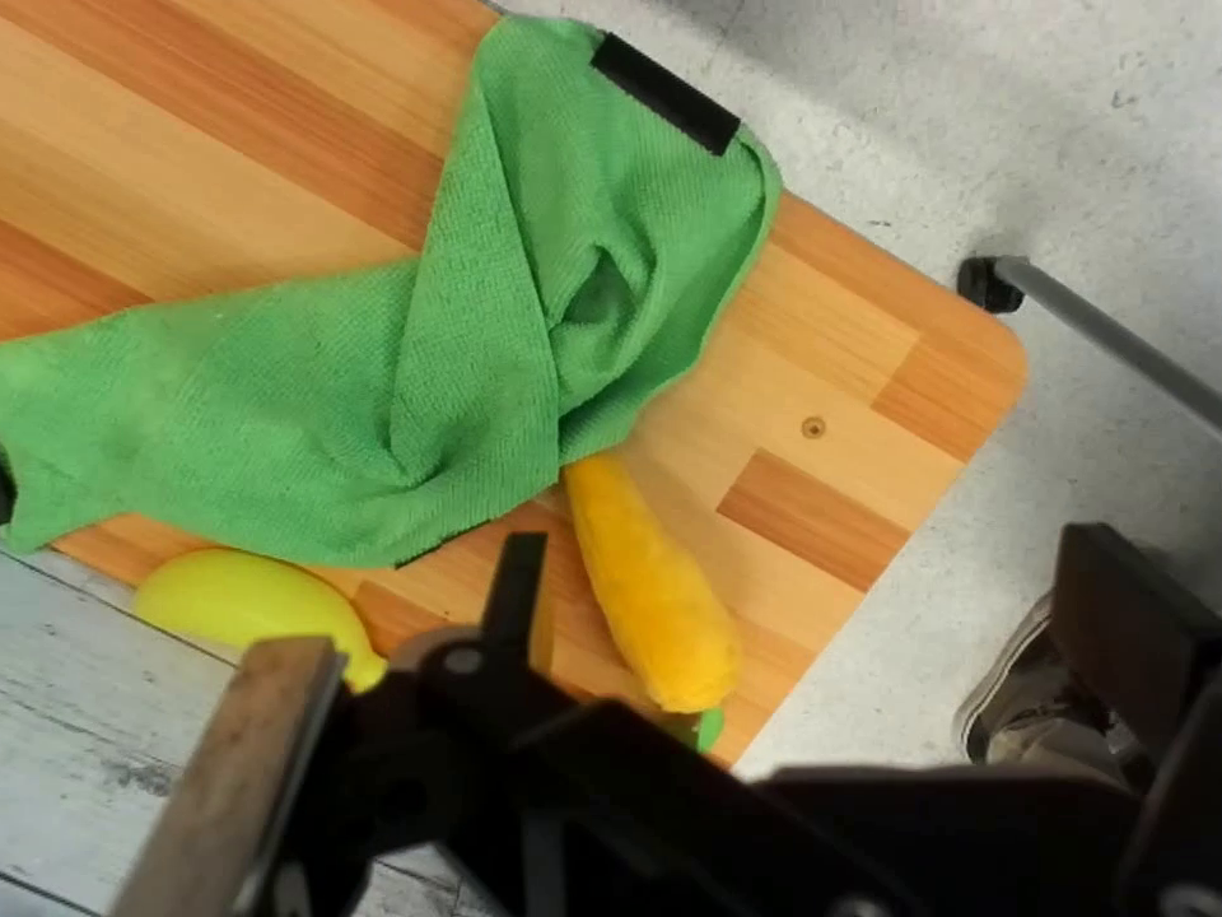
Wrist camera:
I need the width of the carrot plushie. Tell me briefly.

Approximately 1.5 inches.

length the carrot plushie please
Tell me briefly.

3.7 inches or so.

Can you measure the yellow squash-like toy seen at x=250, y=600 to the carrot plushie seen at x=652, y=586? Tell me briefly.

Just about 5.7 inches.

